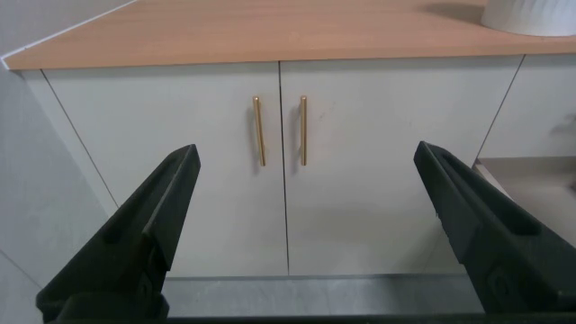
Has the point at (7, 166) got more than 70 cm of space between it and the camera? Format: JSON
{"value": false}
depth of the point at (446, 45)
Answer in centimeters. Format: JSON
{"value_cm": 46.3}
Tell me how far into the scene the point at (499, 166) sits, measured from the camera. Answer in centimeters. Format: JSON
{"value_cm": 61.8}
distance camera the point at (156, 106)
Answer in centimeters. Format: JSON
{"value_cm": 52.7}
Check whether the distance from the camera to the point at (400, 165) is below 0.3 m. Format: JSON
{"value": false}
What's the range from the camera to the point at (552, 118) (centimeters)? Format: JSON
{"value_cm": 54.7}
